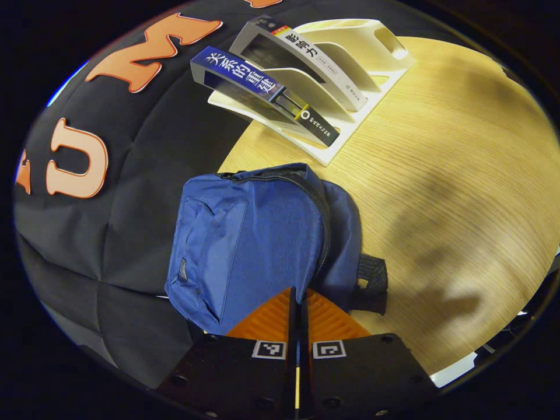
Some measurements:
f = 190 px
[INFO] true distance pixel (311, 327) to the blue-spined book at (246, 81): 10.3 inches
[INFO] lens-to-black strap at (371, 280) distance: 6.2 inches
[INFO] the desk at (444, 175) distance from lens: 5.3 inches
[INFO] depth order pixel (311, 327) vs the schoolbag at (252, 245) - farther: the schoolbag at (252, 245)
[INFO] depth reading for pixel (272, 154): 16.4 inches
